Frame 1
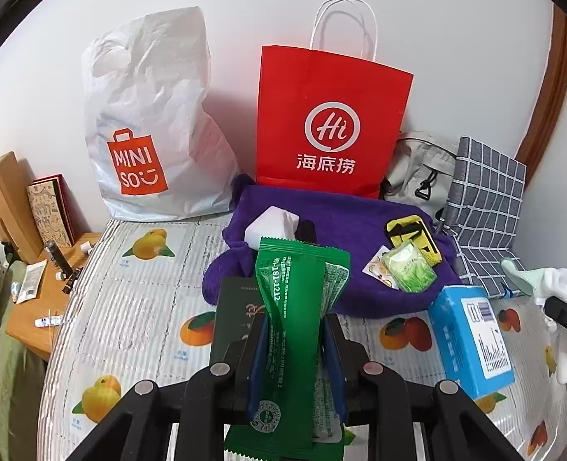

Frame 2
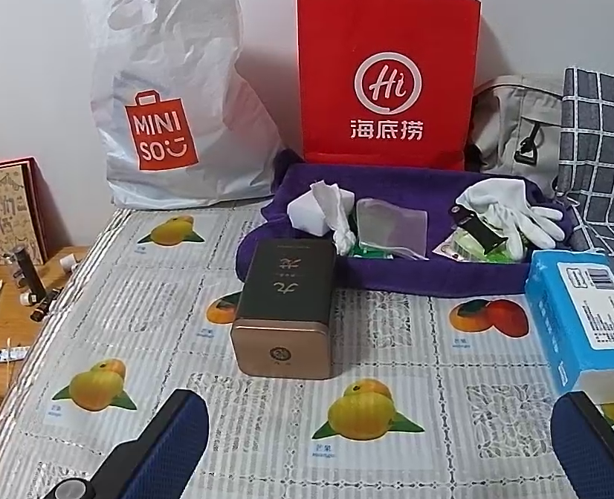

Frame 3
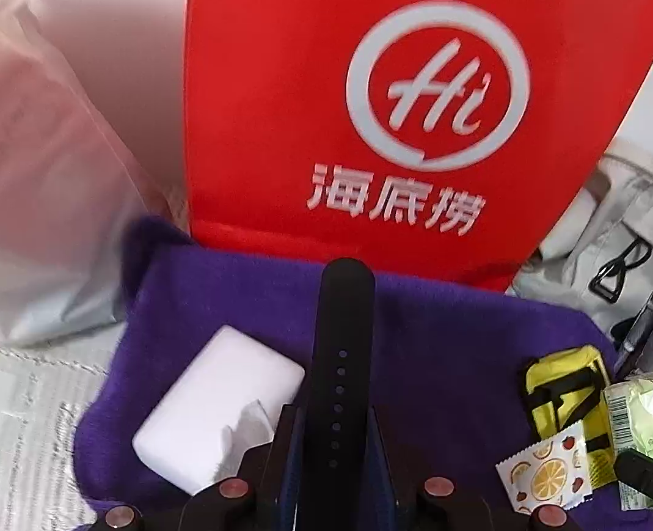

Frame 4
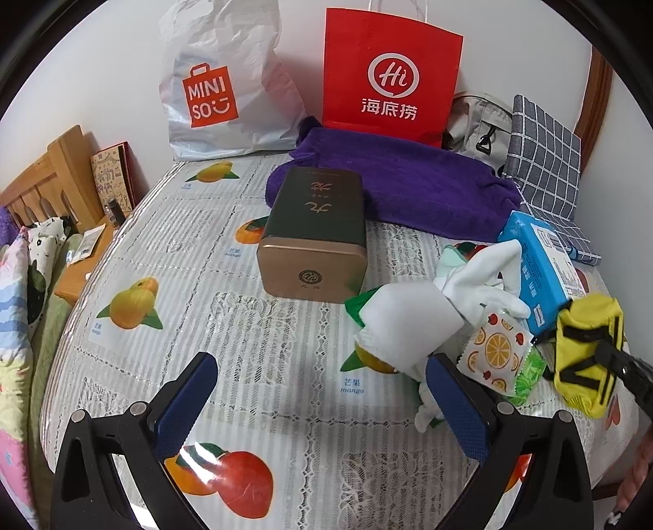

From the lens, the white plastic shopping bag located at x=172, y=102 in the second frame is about 49.7 centimeters away.
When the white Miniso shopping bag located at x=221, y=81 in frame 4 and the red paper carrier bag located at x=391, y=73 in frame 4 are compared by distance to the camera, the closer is the white Miniso shopping bag.
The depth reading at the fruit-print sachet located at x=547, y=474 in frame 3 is 17.1 centimeters.
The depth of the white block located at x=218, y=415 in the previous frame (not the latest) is 14.8 centimeters.
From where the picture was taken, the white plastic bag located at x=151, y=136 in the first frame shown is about 26.7 centimeters away.
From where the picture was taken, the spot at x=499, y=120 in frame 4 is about 31.0 centimeters away.
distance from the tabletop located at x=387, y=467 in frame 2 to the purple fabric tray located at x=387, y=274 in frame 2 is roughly 20.3 centimeters
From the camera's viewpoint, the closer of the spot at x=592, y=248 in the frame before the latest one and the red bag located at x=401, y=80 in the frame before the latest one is the red bag located at x=401, y=80 in the frame before the latest one.
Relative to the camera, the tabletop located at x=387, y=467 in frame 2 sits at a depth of 31.4 centimeters.
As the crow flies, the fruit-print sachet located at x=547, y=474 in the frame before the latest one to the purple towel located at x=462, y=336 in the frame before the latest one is 11.2 centimeters.
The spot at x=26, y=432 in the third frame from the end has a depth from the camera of 34.1 centimeters.
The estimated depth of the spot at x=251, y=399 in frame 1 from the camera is 6.3 centimeters.
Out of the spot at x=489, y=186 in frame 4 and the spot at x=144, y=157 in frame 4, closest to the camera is the spot at x=489, y=186 in frame 4.
